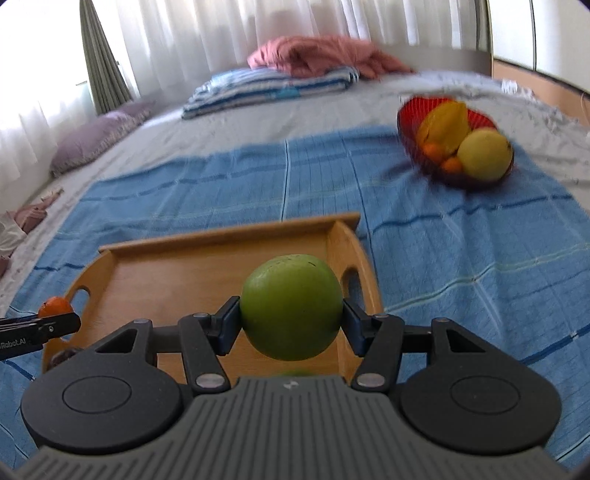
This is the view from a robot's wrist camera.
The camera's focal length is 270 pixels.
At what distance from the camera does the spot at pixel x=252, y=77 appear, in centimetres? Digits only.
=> 94.9
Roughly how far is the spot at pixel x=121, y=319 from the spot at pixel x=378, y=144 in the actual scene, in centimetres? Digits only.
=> 49.1
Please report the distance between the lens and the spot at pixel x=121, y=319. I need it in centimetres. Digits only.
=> 26.3
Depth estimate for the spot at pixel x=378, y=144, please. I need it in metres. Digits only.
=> 0.473
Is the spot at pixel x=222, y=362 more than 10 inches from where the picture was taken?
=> no
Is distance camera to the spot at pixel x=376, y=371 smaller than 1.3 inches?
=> no
